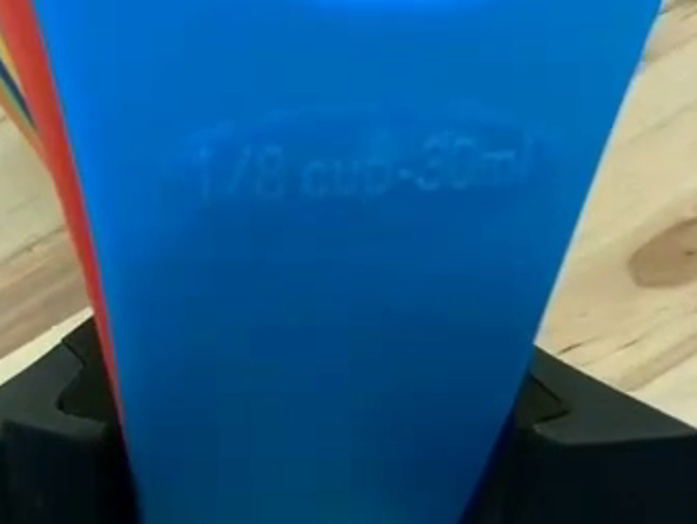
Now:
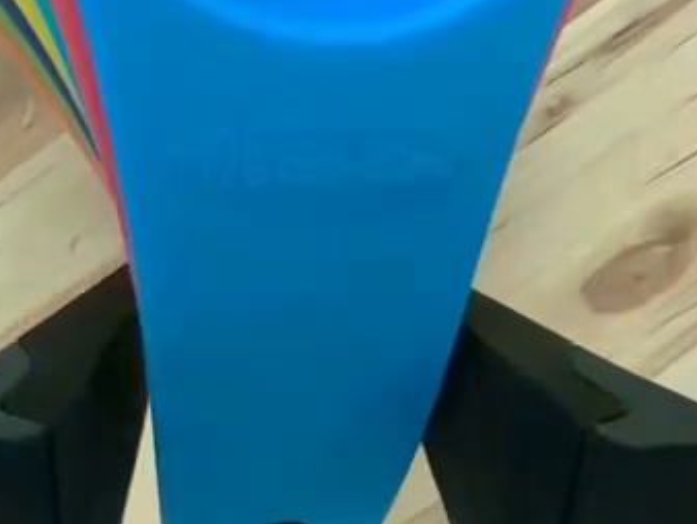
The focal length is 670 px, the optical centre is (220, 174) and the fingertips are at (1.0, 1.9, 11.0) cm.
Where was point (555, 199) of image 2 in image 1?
[615, 160]
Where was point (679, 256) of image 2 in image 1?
out of view
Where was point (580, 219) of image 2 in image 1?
[638, 185]
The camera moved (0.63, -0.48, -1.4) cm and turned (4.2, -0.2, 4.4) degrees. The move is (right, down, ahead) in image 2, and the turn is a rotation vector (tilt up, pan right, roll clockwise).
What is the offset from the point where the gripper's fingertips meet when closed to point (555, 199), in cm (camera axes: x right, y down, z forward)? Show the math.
Match in image 1: (615, 160)
Lens distortion: small
With the camera's turn undone = (615, 160) rotated by (-4.2, 0.2, -4.4) degrees = (618, 179)
Shift in x = 618 - 555 = 63 px
Pixels from centre = 618 - 220 = 398 px
Depth = (focal length × move right - pixels from centre × move ahead) / shift = (670 × 0.63 - 398 × (-1.4)) / 63 = (422.1 - (-557.2)) / 63 = 979.3 / 63 = 15.5 cm
Right of the camera = (x - centre x) × depth / focal length = (555 - 220) × 15.5 / 670 = 7.8 cm
Down from the camera = (y - centre y) × depth / focal length = (199 - 174) × 15.5 / 670 = 0.6 cm
Offset = (right, down, depth) - fingertips = (7.8, 0.6, 15.5) - (1.0, 1.9, 11.0) = (6.8, -1.3, 4.5) cm
Is that point where the fingertips would close? no
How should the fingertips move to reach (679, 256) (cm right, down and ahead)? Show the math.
Match in image 1: out of view, so can't triangulate
Depth ≈ 16.4 cm
Right of the camera ≈ 11.4 cm
Down from the camera ≈ 2.1 cm
Offset = (right, down, depth) - fingertips = (11.4, 2.1, 16.4) - (1.0, 1.9, 11.0) = (10.4, 0.2, 5.4) cm
Is that point where the fingertips would close? no
